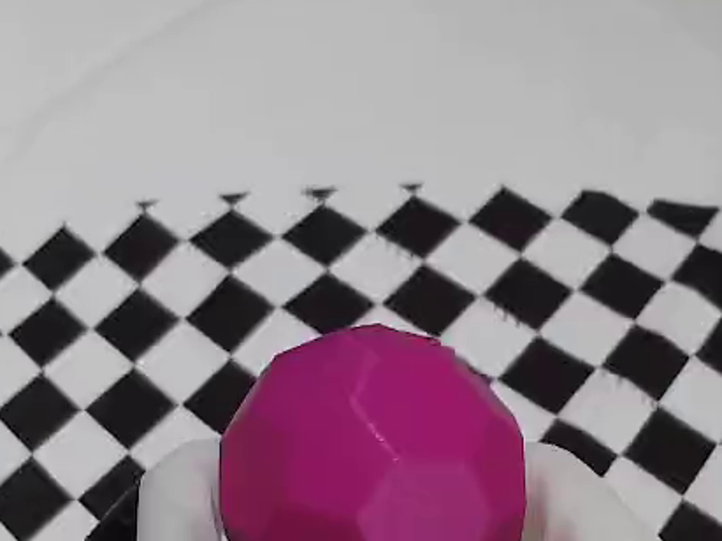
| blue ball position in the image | blue ball not visible |
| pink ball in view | yes |
